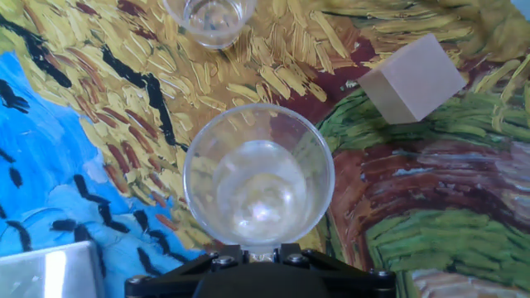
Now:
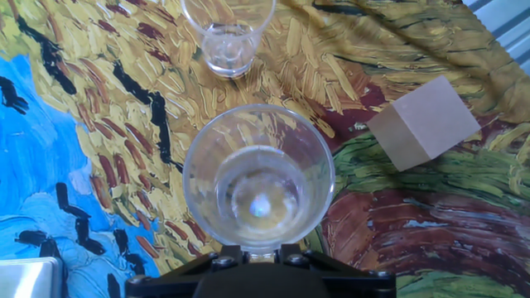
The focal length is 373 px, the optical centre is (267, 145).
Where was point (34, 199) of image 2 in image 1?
[57, 191]
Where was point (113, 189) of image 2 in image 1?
[127, 175]
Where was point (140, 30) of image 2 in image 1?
[120, 8]
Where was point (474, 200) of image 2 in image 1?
[459, 142]
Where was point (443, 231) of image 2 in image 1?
[428, 175]
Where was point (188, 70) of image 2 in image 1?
[176, 46]
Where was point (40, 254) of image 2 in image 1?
[75, 239]
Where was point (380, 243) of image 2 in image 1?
[372, 192]
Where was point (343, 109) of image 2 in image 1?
[334, 69]
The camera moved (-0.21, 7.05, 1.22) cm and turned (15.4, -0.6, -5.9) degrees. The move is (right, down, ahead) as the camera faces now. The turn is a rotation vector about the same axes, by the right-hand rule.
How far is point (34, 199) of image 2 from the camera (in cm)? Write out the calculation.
In image 1: (57, 191)
Lens distortion: small
Corrected for the turn = (57, 191) rotated by (-15.4, 0.6, 5.9) degrees = (40, 274)
Shift in y = 274 − 199 = 75 px
Pixels from centre = 274 − 145 = 129 px
Depth = (focal length × move down − pixels from centre × move ahead) / shift = (373 × 7.05 − 129 × 1.22) / 75 = (2629.65 − 157.38) / 75 = 2472.27 / 75 = 33.0 cm
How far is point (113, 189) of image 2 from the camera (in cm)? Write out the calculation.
In image 1: (127, 175)
Lens distortion: small
Corrected for the turn = (127, 175) rotated by (-15.4, 0.6, 5.9) degrees = (116, 265)
Shift in y = 265 − 189 = 76 px
Pixels from centre = 265 − 145 = 120 px
Depth = (focal length × move down − pixels from centre × move ahead) / shift = (373 × 7.05 − 120 × 1.22) / 76 = (2629.65 − 146.4) / 76 = 2483.25 / 76 = 32.7 cm
